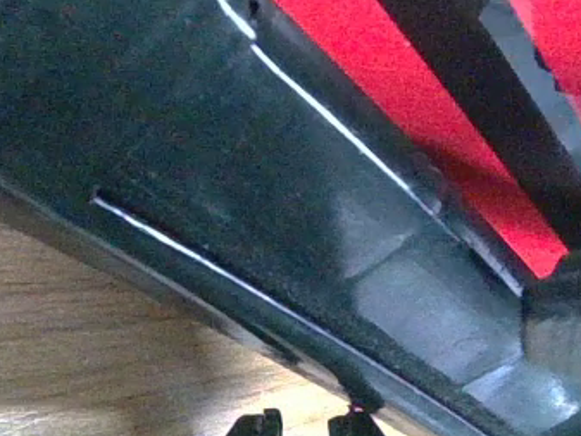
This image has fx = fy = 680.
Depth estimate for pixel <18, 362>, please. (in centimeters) Looks like 8.2cm.
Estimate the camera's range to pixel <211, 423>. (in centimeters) Maybe 10.3cm.
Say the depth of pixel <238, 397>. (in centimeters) It's about 10.6cm away.
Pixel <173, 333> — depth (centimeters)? Its depth is about 9.8cm.
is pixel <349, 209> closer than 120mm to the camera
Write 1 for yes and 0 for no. 1
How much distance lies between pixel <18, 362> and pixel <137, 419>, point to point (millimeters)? About 20mm.
